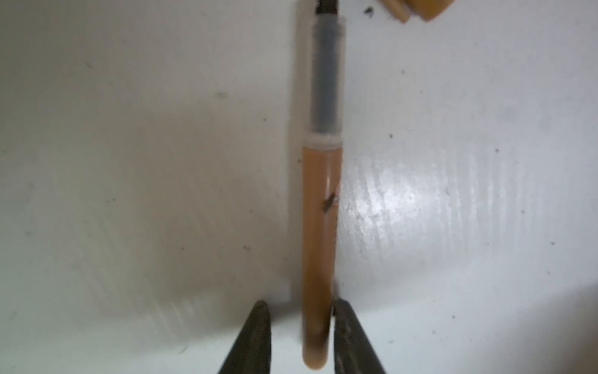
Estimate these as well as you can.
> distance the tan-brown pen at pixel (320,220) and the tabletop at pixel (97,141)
A string stretched from the tan-brown pen at pixel (320,220) to the tabletop at pixel (97,141) would measure 2.8 inches.
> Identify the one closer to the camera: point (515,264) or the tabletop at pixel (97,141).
From the camera's viewpoint, the closer of point (515,264) and the tabletop at pixel (97,141) is the tabletop at pixel (97,141).
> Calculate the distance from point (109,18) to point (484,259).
Taking depth into account, point (109,18) and point (484,259) are 5.5 inches apart.
